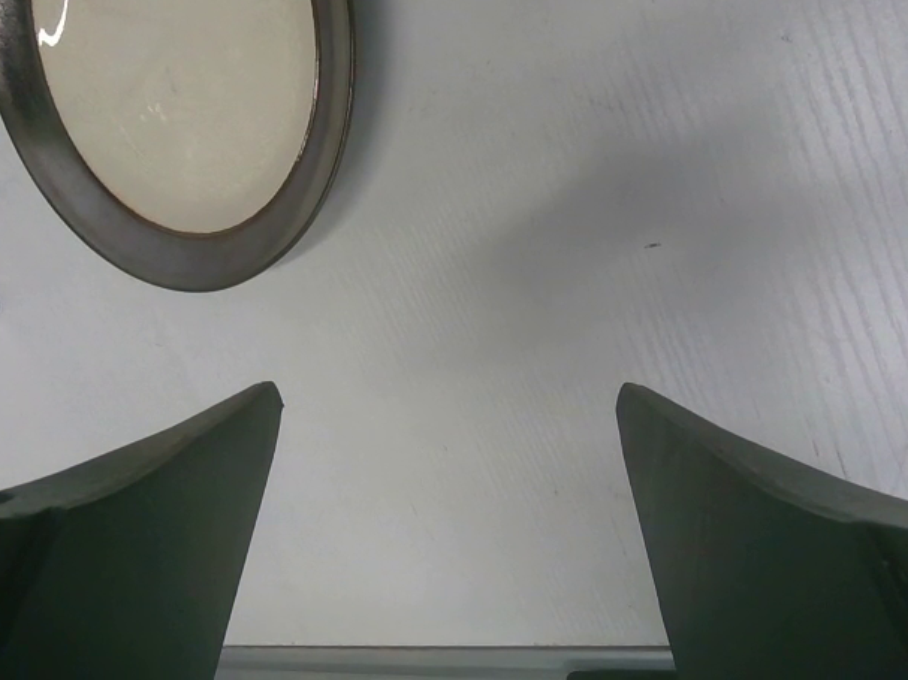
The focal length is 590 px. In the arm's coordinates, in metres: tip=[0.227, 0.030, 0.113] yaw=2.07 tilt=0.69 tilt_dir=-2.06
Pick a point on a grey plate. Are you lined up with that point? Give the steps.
Grey plate: pixel (186, 262)
Going straight down, the gripper lands at: (552, 298)
Gap right in the picture ≈ -0.176 m
Gap up in the picture ≈ 0.006 m
Picture right, in the arm's axes = (cos(yaw), sin(yaw)) = (cos(2.07), sin(2.07)) = (-0.479, 0.878)
Picture up, in the arm's axes = (-sin(yaw), cos(yaw)) = (-0.878, -0.479)
Move = gap right × picture right + gap up × picture up = -0.176 × (-0.479, 0.878) + 0.006 × (-0.878, -0.479) = (0.079, -0.157) m
Goal = tip + move = (0.227, 0.030) + (0.079, -0.157) = (0.306, -0.127) m
Distance to move = √(0.079² + (-0.157)²) = 0.176 m
Lined up (within 0.02 m)? 0.176 ≥ 0.02, so no
